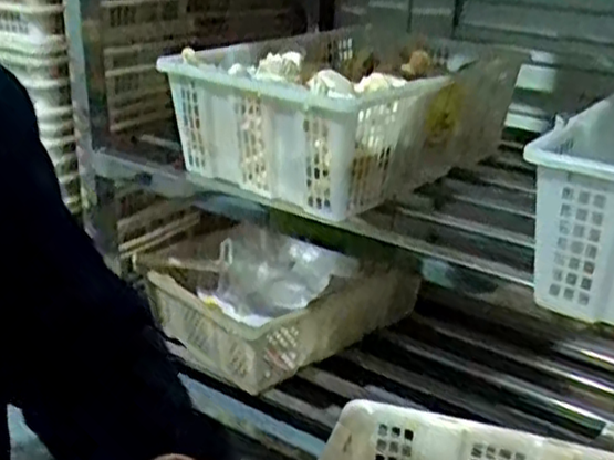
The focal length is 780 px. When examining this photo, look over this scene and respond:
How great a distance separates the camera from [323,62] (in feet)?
4.063

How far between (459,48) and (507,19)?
0.676ft

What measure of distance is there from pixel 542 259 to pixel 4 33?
90.9cm

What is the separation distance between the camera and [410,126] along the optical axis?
1049 millimetres

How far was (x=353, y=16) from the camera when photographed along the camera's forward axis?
6.115 ft

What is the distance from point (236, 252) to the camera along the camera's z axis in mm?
1507

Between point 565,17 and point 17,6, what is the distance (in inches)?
36.84

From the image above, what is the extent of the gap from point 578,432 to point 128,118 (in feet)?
3.243

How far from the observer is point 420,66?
117.6 centimetres

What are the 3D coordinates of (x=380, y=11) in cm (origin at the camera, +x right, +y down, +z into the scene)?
(16.7, -50.1, 177.8)

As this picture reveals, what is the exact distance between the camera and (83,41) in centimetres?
119.8

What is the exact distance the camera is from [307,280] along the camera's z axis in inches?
64.55

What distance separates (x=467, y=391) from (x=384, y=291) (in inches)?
10.11

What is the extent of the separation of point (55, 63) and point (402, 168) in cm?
57.0

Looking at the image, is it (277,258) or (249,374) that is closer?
(249,374)

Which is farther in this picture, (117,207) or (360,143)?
(117,207)

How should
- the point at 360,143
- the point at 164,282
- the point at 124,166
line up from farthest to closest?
the point at 164,282 > the point at 124,166 > the point at 360,143

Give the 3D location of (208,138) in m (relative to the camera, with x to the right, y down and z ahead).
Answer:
(-0.139, -0.129, 1.100)

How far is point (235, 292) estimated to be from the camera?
1524 mm

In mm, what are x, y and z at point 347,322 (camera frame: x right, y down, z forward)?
(77, 173, 1455)

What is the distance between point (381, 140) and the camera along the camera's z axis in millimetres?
1007

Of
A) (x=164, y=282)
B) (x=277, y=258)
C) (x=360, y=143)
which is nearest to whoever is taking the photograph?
(x=360, y=143)

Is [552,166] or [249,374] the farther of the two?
[249,374]
